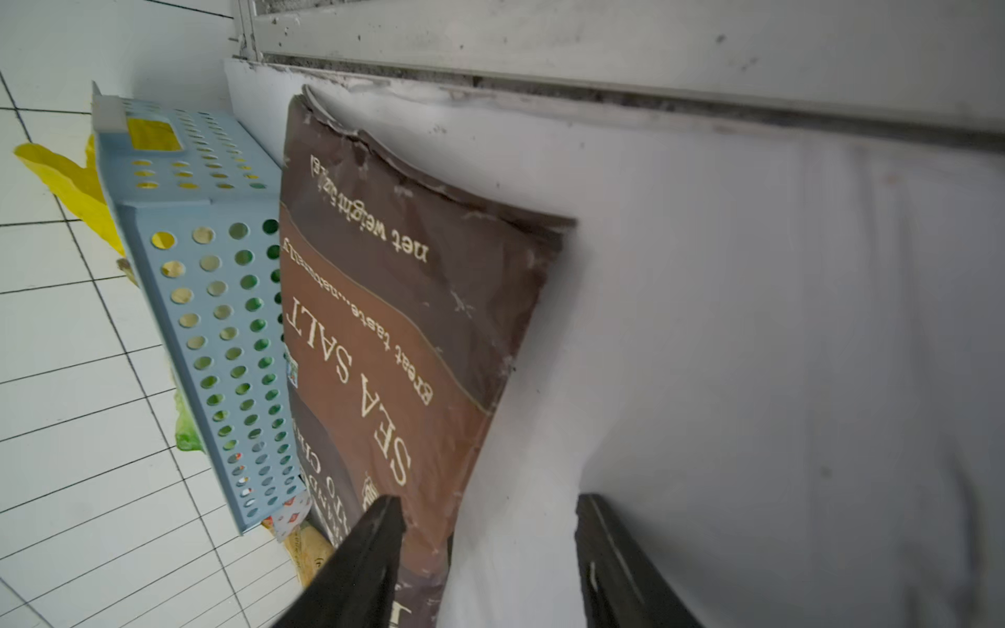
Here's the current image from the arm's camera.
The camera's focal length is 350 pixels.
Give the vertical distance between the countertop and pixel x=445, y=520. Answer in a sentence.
It's 2.1cm up.
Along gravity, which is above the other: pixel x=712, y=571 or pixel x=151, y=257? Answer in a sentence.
It's pixel x=151, y=257.
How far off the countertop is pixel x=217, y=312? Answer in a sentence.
Its height is 5.8cm.
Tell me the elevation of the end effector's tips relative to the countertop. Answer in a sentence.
I'd estimate 2.1cm.
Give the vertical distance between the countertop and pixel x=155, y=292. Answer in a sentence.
It's 8.0cm up.
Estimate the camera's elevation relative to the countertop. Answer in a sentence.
It's 7.0cm up.
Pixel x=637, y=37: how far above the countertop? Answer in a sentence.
It's 0.0cm up.
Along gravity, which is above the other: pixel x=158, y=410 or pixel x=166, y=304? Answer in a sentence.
Pixel x=158, y=410 is higher.
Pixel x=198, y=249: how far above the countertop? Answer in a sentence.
Its height is 6.0cm.
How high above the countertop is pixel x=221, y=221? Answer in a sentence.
It's 4.8cm up.
